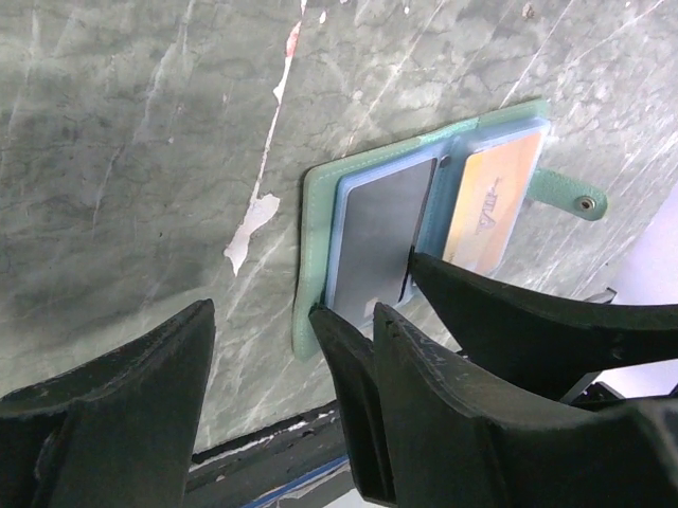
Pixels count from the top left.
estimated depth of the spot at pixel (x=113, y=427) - 7.1 cm.
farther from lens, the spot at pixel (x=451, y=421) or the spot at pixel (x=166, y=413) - The spot at pixel (x=166, y=413).
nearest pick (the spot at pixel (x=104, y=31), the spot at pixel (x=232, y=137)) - The spot at pixel (x=104, y=31).
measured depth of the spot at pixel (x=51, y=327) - 13.1 cm.
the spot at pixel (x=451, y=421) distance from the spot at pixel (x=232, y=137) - 10.6 cm.
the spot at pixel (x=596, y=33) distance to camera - 25.1 cm.
